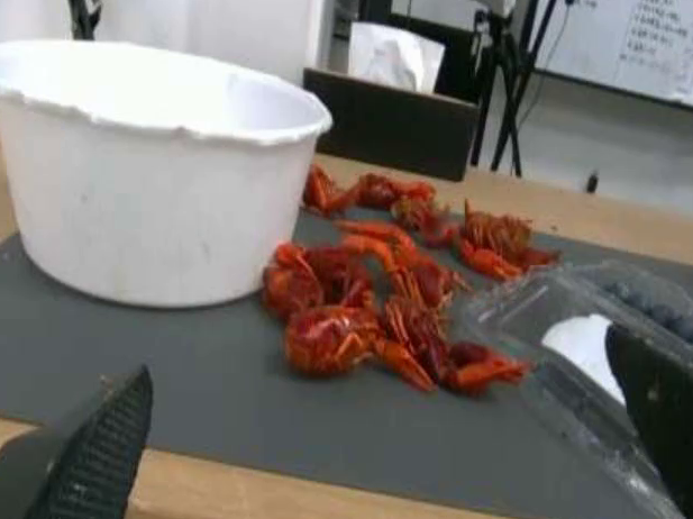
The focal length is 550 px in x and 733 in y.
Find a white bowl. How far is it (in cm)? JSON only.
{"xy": [156, 162], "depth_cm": 28.8}
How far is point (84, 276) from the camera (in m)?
0.324
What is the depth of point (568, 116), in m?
2.846
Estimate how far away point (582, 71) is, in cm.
250.5
